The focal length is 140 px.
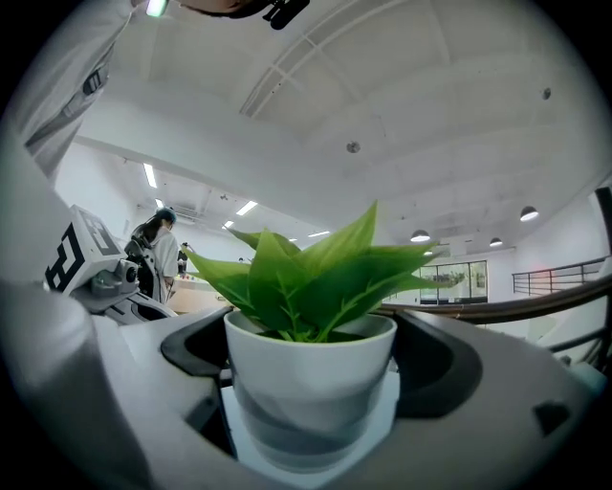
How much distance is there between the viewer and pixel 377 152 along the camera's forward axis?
2593 mm

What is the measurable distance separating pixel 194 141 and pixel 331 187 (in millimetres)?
2647

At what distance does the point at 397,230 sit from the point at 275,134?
575.4 cm

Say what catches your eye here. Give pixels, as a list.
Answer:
- white pot (311, 397)

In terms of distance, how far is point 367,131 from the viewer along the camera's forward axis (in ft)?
7.063

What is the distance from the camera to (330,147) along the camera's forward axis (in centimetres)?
262.8

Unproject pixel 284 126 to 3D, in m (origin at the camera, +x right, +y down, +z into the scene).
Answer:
(-0.465, -2.047, 2.140)

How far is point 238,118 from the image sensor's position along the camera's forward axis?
160.7 cm

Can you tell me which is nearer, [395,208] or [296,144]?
[296,144]

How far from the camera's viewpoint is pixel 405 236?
6.049m

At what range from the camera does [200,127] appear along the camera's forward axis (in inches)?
49.98

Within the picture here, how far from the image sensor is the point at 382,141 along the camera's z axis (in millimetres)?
2297

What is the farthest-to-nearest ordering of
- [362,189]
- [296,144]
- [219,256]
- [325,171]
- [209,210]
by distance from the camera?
[219,256] → [209,210] → [362,189] → [325,171] → [296,144]

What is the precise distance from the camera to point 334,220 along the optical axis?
3230mm

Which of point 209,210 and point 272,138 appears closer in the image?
point 272,138

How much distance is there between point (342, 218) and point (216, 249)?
5989 mm

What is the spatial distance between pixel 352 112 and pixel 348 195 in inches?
80.28

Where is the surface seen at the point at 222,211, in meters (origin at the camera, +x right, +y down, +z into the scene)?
(-3.697, -1.316, 5.434)
